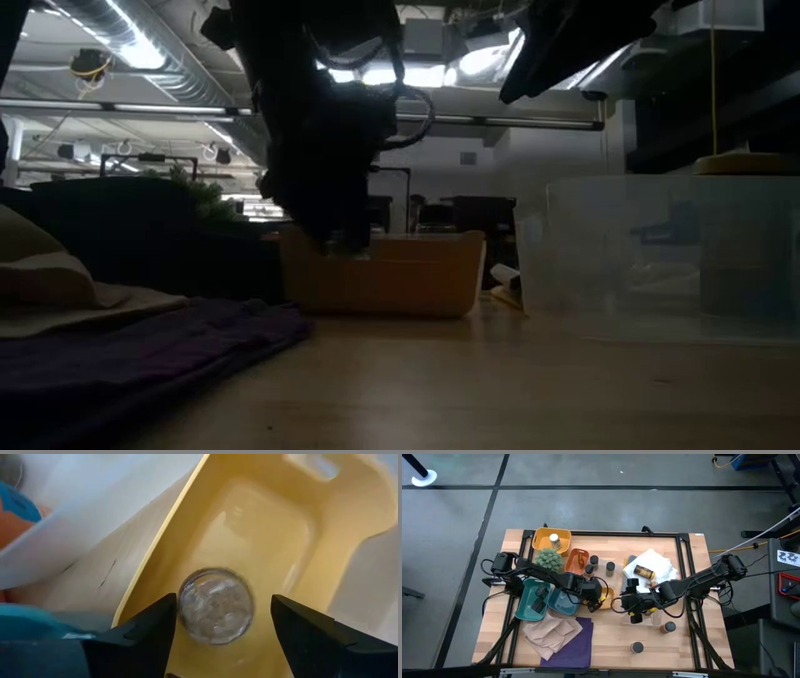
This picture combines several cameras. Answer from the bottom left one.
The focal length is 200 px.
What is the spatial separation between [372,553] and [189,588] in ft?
0.511

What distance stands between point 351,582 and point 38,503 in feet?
0.814

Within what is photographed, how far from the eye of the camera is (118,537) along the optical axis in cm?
14.8

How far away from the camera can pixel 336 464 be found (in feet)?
0.369

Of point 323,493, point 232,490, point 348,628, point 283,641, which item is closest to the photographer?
point 348,628

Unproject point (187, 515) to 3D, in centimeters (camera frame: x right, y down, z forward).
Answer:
(-0.8, -2.9, 11.2)

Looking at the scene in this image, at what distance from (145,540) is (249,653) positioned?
4.51 inches

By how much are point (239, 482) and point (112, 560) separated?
0.110 meters

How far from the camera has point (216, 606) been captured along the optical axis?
0.138m

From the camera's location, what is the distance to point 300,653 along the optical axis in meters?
0.078

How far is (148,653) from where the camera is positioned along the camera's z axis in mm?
66

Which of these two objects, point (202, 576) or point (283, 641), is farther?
point (202, 576)

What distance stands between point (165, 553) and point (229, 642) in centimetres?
7.7

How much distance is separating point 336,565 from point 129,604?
0.127m

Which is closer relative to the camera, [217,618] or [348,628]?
[348,628]

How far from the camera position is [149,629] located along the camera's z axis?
67mm

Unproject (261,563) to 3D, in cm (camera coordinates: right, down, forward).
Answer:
(4.6, -0.4, 15.4)

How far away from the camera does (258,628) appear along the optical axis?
0.151m

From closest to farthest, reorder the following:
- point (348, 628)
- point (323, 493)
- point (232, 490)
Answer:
point (348, 628), point (323, 493), point (232, 490)

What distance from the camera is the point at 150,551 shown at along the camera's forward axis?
0.090 meters

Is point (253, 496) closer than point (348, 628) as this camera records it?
No

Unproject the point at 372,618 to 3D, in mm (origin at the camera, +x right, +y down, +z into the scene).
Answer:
(141, 41, 164)

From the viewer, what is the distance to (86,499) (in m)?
0.147
